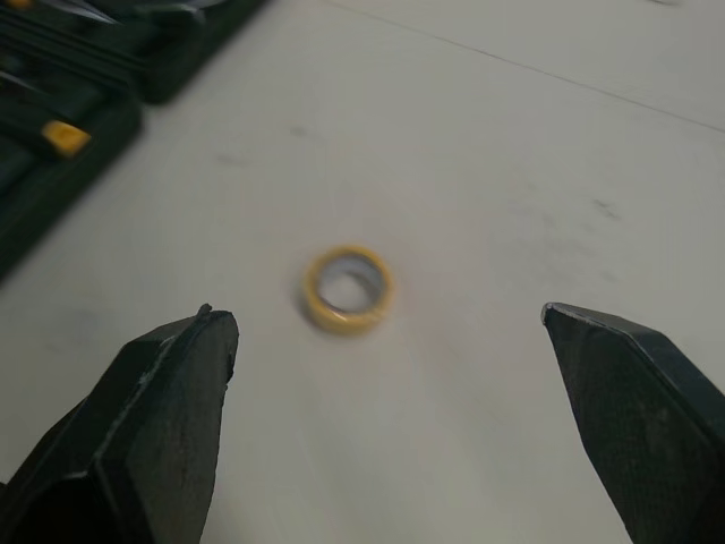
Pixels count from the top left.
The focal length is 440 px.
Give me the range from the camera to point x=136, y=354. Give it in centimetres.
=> 6.9
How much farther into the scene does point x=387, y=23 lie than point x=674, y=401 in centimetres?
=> 30.0
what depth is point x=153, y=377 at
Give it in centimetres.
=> 6.4
